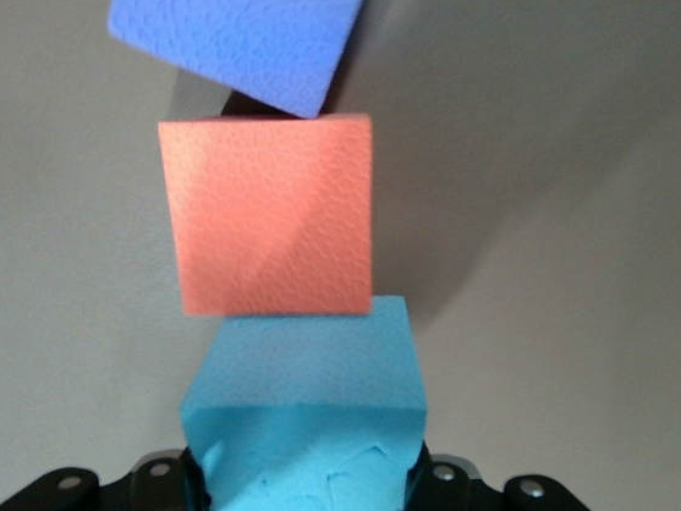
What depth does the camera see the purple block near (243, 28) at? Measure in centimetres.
~12.2 centimetres
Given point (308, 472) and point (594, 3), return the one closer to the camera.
point (308, 472)
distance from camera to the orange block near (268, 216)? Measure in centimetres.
~14.1 centimetres
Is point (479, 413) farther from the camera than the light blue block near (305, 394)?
yes
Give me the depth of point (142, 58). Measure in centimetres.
~18.2 centimetres
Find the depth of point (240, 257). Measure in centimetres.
~14.6 centimetres
